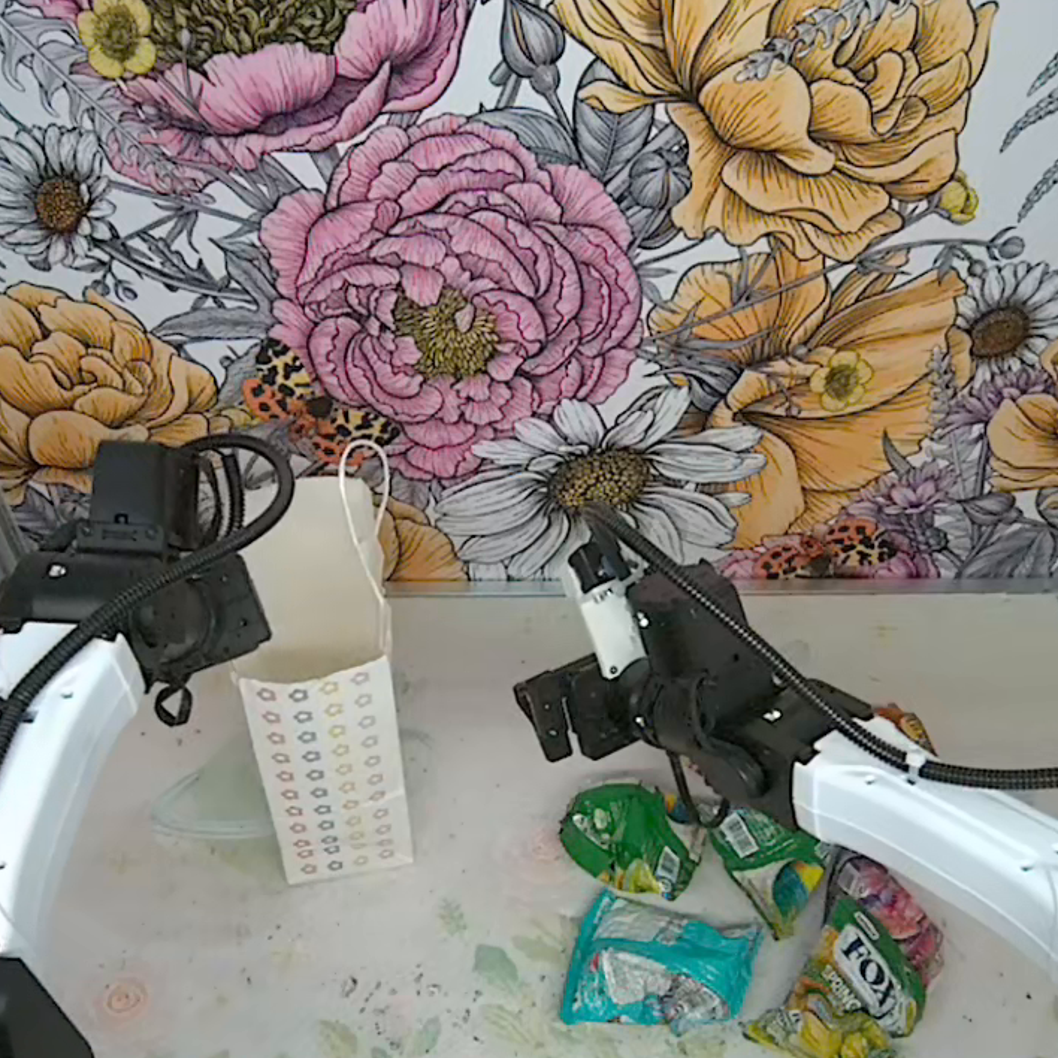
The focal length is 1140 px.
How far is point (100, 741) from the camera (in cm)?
56.3
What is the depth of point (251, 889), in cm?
100.1
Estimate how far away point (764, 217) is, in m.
0.962
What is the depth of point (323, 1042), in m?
0.914
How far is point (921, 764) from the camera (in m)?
0.583
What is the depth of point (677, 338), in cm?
104.6
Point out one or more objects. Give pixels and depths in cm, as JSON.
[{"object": "teal snack packet", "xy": [632, 963], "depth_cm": 90.0}, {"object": "yellow green snack bag", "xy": [874, 960], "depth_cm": 85.0}, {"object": "round green snack packet", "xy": [619, 831], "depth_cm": 97.1}]
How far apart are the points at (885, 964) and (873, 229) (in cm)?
61.1
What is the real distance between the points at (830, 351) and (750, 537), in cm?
23.6
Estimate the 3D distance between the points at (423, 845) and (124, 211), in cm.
59.7
